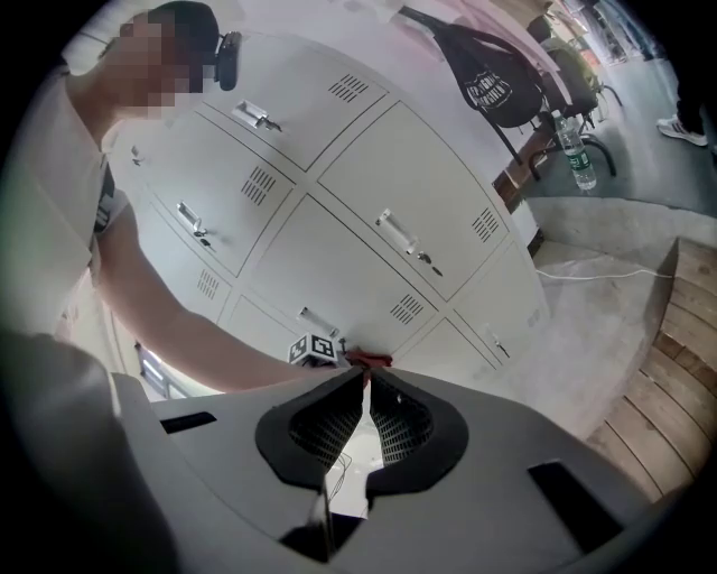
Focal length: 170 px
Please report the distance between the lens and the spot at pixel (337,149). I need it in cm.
Maybe 26.5 cm.
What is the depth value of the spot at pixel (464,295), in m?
I'd say 0.378 m.
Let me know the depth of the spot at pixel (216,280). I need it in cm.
About 34.3 cm.
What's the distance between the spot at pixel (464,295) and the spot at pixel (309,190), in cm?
Roughly 41.5 cm.
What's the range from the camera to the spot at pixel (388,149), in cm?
Roughly 26.8 cm.
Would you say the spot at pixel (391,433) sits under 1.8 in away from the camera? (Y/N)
N
